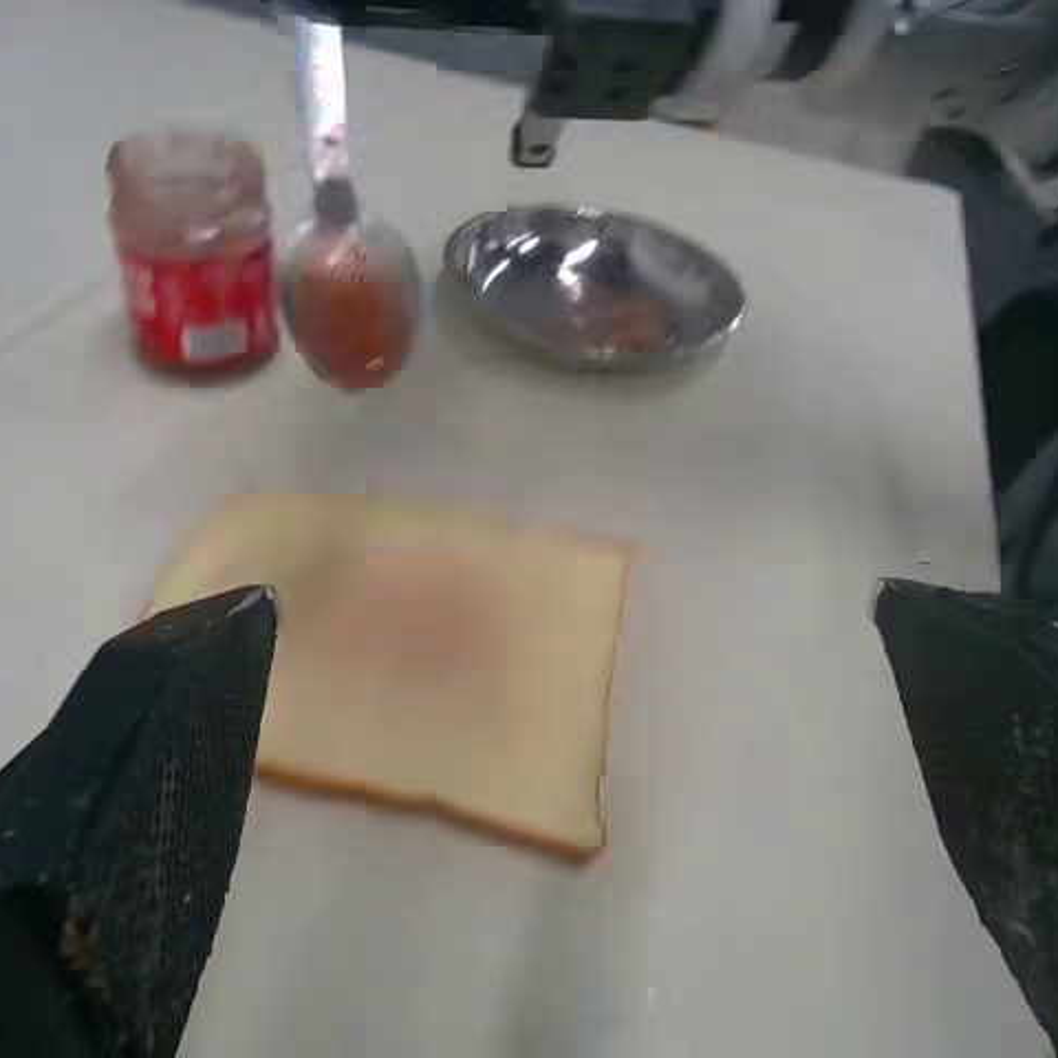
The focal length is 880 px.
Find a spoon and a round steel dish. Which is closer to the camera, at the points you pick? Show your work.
Spoon: pixel (353, 287), depth ~ 17.2 cm
Round steel dish: pixel (598, 287), depth ~ 42.2 cm
Comparison: 17.2 < 42.2
Closer: spoon
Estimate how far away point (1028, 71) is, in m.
0.218
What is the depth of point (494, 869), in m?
0.210
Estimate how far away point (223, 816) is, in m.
0.081
